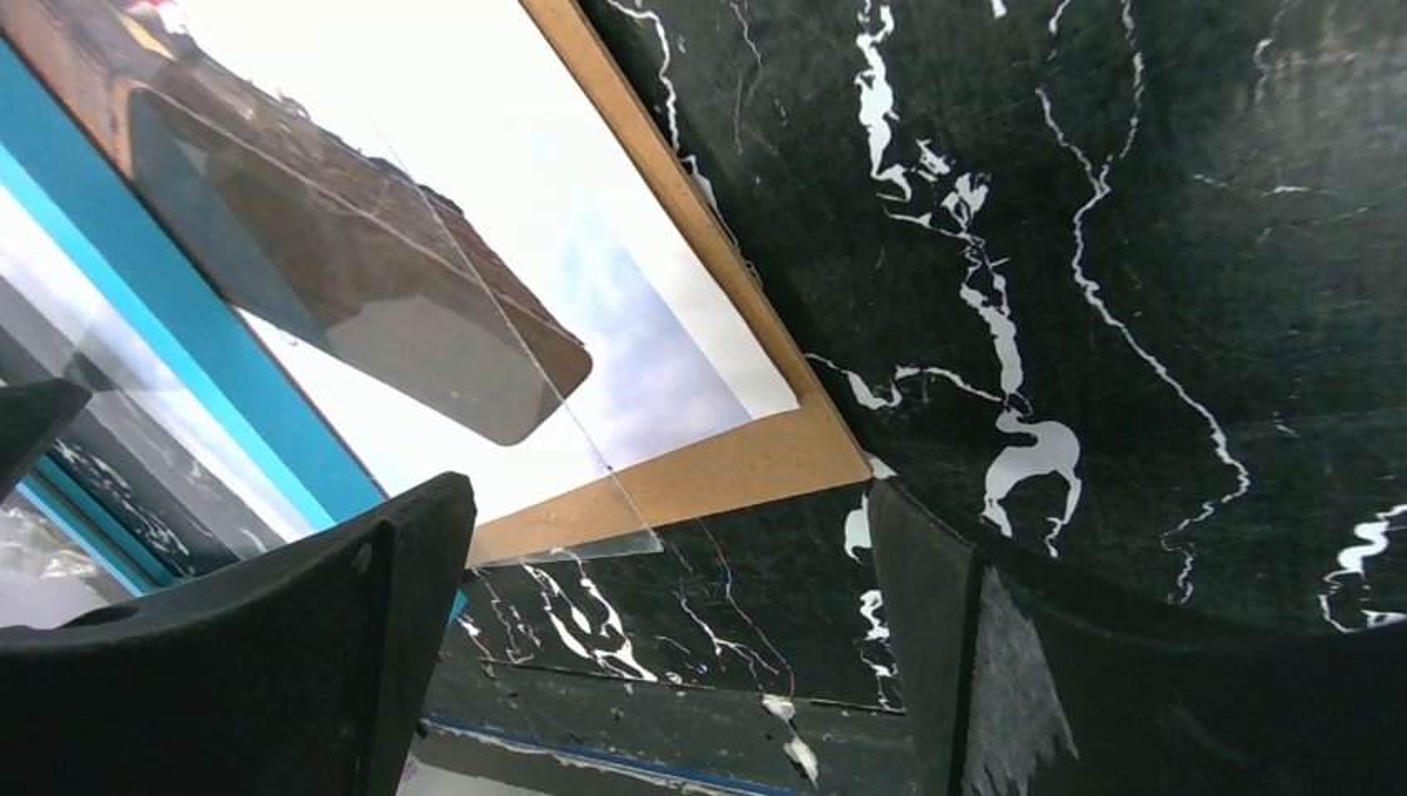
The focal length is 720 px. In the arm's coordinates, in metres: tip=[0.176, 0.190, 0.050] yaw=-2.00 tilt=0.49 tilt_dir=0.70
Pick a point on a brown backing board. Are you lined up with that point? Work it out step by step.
Brown backing board: pixel (783, 456)
Spot straight below the gripper: (729, 402)
Offset right in the image ≈ 0.013 m
Offset up in the image ≈ -0.013 m
Image right, in the arm's axes = (cos(yaw), sin(yaw)) = (cos(-2.00), sin(-2.00)) = (-0.416, -0.909)
Image up, in the arm's axes = (-sin(yaw), cos(yaw)) = (0.909, -0.416)
Move = offset right × image right + offset up × image up = 0.013 × (-0.416, -0.909) + (-0.013) × (0.909, -0.416) = (-0.017, -0.006) m
Goal = tip + move = (0.176, 0.190) + (-0.017, -0.006) = (0.159, 0.184) m
Distance to move = √((-0.017)² + (-0.006)²) = 0.018 m
Lined up (within 0.02 m)? 0.018 < 0.02, so yes
